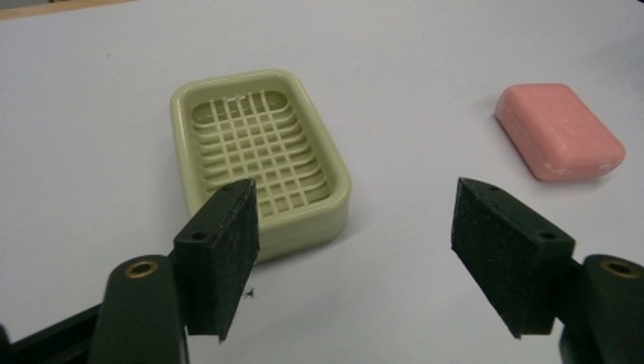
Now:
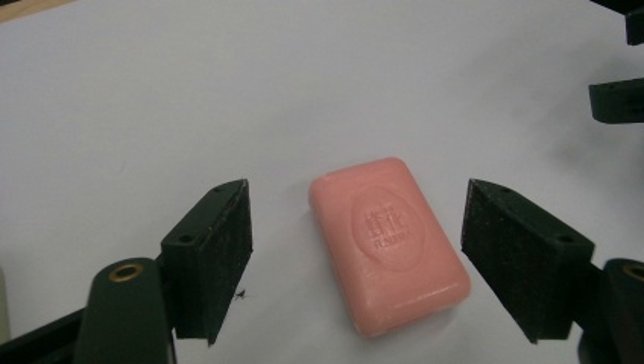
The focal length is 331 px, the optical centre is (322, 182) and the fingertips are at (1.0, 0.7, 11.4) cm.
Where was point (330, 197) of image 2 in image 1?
[523, 96]
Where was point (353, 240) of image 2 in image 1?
[544, 118]
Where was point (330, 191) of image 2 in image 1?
[523, 93]
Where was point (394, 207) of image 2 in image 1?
[567, 108]
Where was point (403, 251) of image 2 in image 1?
[579, 129]
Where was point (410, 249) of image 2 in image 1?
[584, 129]
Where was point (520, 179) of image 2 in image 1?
out of view
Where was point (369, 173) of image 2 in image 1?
[547, 89]
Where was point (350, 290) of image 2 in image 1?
[544, 144]
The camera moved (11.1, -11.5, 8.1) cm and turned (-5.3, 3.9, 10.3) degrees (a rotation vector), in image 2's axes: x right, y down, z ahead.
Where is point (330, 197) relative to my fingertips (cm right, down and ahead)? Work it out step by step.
Match in image 1: (523, 96)
Lens distortion: small
Corrected for the turn = (523, 96) rotated by (5.3, -3.9, -10.3) degrees = (479, 33)
Disparity in y = 33 - 197 = -164 px
Pixels from centre = 33 - 182 = -149 px
Depth = (focal length · move down - pixels from centre · move ahead) / disparity = (331 · (-11.5) - (-149) · 8.1) / (-164) = (-3806.5 - (-1206.9)) / (-164) = -2599.6 / (-164) = 15.9 cm
Right of the camera = (x - centre x) · depth / focal length = (330 - 322) · 15.9 / 331 = 0.4 cm
Down from the camera = (y - centre y) · depth / focal length = (197 - 182) · 15.9 / 331 = 0.7 cm
Offset = (right, down, depth) - fingertips = (0.4, 0.7, 15.9) - (1.0, 0.7, 11.4) = (-0.6, 0.0, 4.5) cm
Between the fingers? no
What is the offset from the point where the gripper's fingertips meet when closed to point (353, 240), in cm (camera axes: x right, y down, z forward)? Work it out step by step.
Match in image 1: (544, 118)
Lens distortion: small
Corrected for the turn = (544, 118) rotated by (5.3, -3.9, -10.3) degrees = (501, 52)
Disparity in y = 52 - 240 = -188 px
Pixels from centre = 52 - 182 = -130 px
Depth = (focal length · move down - pixels from centre · move ahead) / disparity = (331 · (-11.5) - (-130) · 8.1) / (-188) = (-3806.5 - (-1053)) / (-188) = -2753.5 / (-188) = 14.6 cm
Right of the camera = (x - centre x) · depth / focal length = (353 - 322) · 14.6 / 331 = 1.4 cm
Down from the camera = (y - centre y) · depth / focal length = (240 - 182) · 14.6 / 331 = 2.6 cm
Offset = (right, down, depth) - fingertips = (1.4, 2.6, 14.6) - (1.0, 0.7, 11.4) = (0.4, 1.9, 3.2) cm
Between the fingers? no
